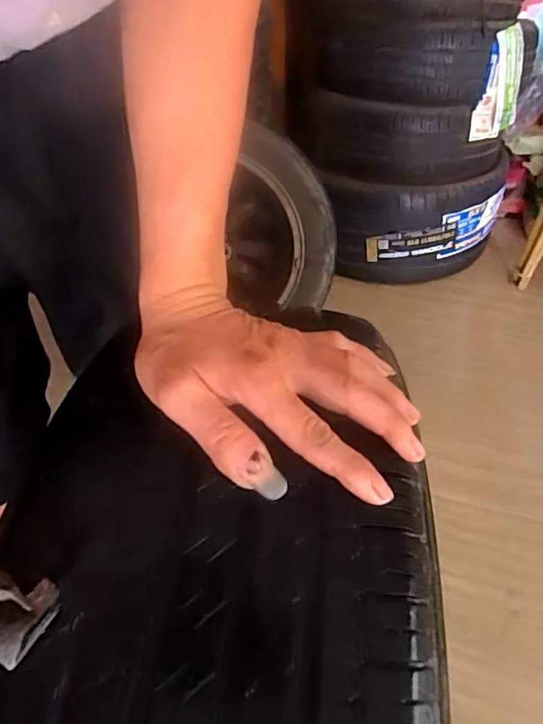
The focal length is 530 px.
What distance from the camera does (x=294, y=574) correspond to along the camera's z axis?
0.247 m

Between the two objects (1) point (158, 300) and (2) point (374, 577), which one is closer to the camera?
(2) point (374, 577)

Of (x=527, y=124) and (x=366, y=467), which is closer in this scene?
(x=366, y=467)

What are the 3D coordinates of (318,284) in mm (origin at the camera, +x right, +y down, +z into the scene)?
(105, -178, 1120)

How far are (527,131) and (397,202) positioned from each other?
0.590 m

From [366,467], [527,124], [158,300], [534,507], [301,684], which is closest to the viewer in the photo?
[301,684]

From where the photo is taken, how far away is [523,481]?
1055 mm

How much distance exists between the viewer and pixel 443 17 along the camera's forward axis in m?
1.083

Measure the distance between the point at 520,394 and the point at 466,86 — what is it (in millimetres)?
748

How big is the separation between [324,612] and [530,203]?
1827mm

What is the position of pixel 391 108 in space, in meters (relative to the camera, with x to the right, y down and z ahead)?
(0.288, -0.614, 1.192)

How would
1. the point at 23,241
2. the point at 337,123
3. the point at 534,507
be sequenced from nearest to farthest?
the point at 23,241, the point at 534,507, the point at 337,123

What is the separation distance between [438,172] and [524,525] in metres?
0.835

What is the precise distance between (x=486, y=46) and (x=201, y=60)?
45.05 inches

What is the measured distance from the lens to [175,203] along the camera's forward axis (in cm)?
29.7

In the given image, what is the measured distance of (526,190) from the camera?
67.43 inches

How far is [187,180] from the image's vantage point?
29.4cm

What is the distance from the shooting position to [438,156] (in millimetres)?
1258

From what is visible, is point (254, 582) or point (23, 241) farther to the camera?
point (23, 241)

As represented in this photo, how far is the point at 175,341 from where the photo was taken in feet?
0.949

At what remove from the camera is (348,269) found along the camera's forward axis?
152.7 cm

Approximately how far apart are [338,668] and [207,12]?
32.2 centimetres

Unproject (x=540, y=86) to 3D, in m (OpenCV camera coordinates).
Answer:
(0.792, -0.819, 1.453)
